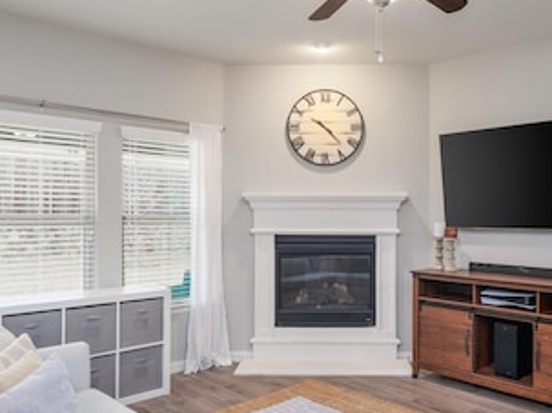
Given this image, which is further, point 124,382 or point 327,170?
point 327,170

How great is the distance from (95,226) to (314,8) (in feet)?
7.67

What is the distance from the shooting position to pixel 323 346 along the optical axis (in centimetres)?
464

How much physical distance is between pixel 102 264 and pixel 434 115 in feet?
10.2

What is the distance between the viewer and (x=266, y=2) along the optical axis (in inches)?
137

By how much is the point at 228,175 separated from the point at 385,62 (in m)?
1.76

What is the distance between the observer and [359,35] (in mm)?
4030

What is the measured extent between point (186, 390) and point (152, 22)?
2732 mm

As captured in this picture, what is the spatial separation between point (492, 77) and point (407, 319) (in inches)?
87.6

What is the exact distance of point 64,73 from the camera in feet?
13.5

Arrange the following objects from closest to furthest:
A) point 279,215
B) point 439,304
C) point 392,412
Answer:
point 392,412 → point 439,304 → point 279,215

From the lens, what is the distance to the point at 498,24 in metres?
3.70

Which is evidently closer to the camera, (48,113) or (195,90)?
(48,113)

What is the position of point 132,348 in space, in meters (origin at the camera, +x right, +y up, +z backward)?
(-1.01, -1.03, -3.90)

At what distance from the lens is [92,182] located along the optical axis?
169 inches

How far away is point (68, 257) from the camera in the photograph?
4167mm

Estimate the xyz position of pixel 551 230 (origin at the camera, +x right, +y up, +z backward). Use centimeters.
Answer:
(214, -18, -388)

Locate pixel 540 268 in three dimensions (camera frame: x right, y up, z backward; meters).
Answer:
(2.06, -0.48, -3.89)

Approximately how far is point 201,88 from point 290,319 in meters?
2.21

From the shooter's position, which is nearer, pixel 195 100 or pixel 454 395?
pixel 454 395

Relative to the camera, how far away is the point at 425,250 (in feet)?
15.4

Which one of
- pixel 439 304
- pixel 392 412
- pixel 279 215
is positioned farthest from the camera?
pixel 279 215

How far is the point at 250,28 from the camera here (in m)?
3.94
